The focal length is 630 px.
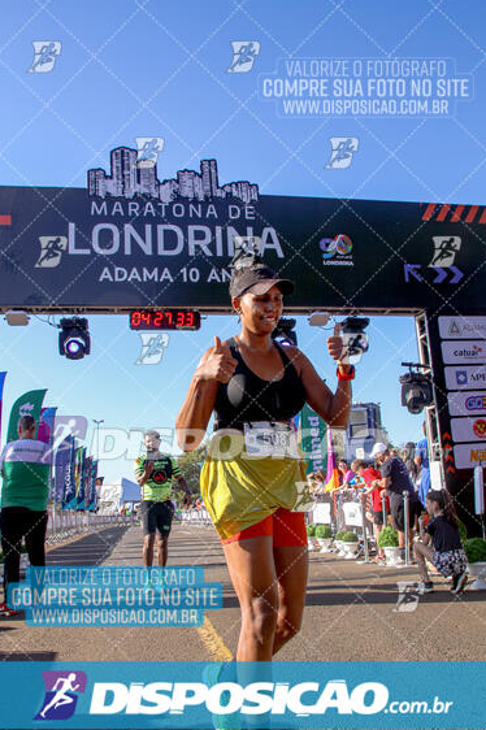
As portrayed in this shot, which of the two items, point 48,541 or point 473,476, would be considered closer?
point 473,476

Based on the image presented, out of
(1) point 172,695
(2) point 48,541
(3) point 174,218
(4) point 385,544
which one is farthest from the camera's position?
(2) point 48,541

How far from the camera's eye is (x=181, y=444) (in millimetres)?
2632

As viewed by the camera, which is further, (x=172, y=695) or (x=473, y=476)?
(x=473, y=476)

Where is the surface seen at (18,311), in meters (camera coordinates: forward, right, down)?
(11.01, -3.94, -0.95)

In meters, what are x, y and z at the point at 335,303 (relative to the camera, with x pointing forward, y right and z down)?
(11.54, 1.71, -1.13)

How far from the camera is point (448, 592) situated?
269 inches

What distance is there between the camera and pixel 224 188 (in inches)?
451

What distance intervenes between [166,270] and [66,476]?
14.6 m

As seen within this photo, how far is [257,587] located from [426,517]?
900cm

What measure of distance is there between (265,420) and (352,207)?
32.5 ft

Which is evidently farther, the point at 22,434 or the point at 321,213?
the point at 321,213

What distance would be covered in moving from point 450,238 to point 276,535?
1050 centimetres

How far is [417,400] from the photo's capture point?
11272 millimetres

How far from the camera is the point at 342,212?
11802 mm

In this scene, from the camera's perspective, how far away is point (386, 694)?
3011 millimetres

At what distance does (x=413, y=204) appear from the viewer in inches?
470

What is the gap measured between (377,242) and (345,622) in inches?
322

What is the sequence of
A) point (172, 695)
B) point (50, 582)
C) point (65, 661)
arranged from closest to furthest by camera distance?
point (172, 695) < point (65, 661) < point (50, 582)

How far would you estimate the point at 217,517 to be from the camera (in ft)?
8.27

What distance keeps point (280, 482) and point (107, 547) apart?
16.4 meters

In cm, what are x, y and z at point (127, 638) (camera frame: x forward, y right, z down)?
(477, -88, 209)

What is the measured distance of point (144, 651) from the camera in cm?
429
